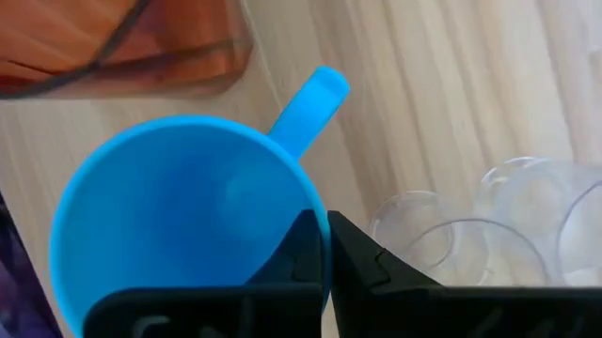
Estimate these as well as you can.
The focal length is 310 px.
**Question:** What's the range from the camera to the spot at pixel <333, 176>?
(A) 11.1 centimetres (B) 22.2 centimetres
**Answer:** B

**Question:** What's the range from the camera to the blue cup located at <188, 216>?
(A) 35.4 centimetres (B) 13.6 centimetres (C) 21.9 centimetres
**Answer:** B

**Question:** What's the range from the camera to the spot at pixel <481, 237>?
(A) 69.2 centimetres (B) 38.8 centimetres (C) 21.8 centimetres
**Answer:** C

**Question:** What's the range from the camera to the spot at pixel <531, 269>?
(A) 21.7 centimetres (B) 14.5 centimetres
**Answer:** A

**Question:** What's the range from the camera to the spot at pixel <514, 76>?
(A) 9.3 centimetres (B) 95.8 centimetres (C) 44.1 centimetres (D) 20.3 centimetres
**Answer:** D

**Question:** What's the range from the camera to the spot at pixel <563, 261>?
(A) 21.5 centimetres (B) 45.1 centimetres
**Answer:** A

